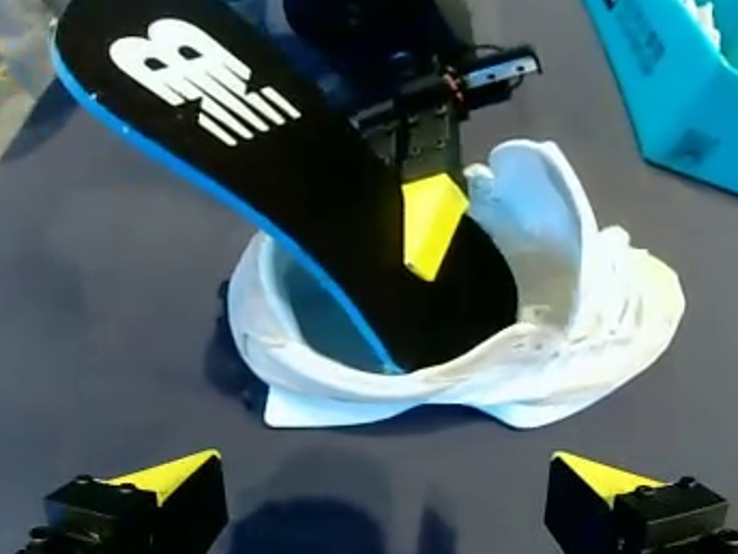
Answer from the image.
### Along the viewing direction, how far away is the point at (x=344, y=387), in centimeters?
Roughly 18.6 cm from the viewpoint.

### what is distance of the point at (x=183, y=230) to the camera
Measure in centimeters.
Its depth is about 30.9 cm.

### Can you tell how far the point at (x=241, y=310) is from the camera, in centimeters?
It's 18.5 cm away.

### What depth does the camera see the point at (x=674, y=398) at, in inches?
Approximately 10.8 in.

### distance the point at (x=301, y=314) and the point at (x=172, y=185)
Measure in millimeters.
Best guess: 209 mm.

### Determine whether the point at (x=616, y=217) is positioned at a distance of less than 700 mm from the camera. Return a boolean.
true

